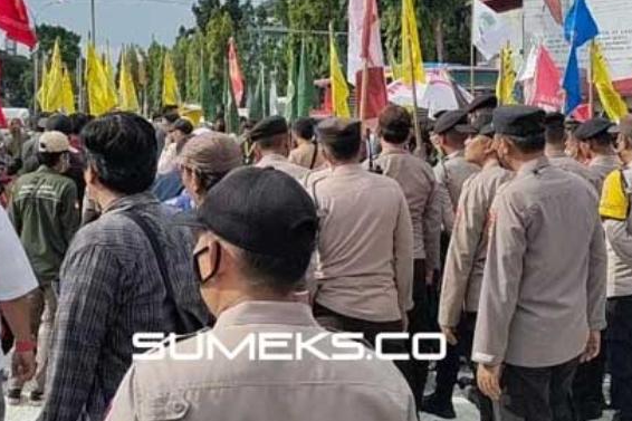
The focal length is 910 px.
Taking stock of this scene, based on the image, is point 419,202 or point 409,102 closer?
point 419,202

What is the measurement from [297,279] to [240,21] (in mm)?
78101

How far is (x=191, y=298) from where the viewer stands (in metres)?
2.84

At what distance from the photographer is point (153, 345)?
108 inches

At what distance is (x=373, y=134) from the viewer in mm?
10166

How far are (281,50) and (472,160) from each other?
40400 mm

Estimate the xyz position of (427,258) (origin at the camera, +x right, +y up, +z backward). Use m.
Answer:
(0.75, -0.32, -6.23)

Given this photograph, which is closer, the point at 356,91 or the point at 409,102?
the point at 356,91

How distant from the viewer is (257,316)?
66.6 inches

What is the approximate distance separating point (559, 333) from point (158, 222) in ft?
6.66

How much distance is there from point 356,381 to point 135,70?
52.3 meters

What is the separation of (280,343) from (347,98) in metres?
12.0

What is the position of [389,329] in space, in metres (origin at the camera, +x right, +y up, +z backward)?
(0.39, -0.64, -4.93)

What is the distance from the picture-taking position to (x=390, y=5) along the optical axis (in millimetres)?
36476

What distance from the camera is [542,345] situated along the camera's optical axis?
401 centimetres

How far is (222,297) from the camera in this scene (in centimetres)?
176

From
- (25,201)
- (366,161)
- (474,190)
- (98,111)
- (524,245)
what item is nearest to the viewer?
(524,245)

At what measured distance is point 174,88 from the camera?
2325cm

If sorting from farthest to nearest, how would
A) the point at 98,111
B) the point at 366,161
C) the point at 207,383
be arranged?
the point at 98,111, the point at 366,161, the point at 207,383

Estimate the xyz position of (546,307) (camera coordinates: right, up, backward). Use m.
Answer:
(1.01, -0.42, -4.05)

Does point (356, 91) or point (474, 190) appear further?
point (356, 91)

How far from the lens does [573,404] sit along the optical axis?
176 inches

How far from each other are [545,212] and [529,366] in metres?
0.67
